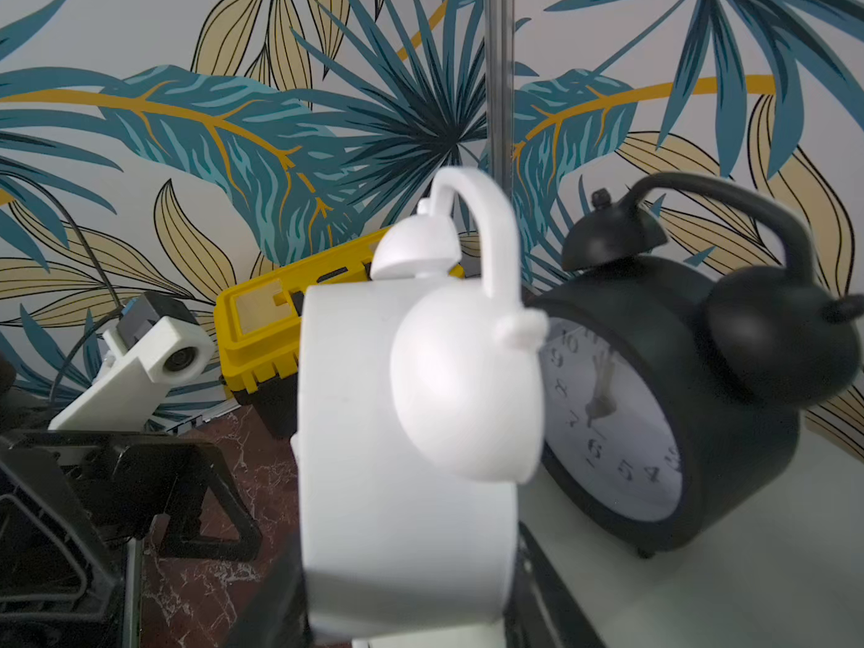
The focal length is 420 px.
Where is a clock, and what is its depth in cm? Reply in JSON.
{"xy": [685, 366], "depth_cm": 11.2}
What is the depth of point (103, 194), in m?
0.53
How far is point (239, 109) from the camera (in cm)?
55.2
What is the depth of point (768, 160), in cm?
40.9
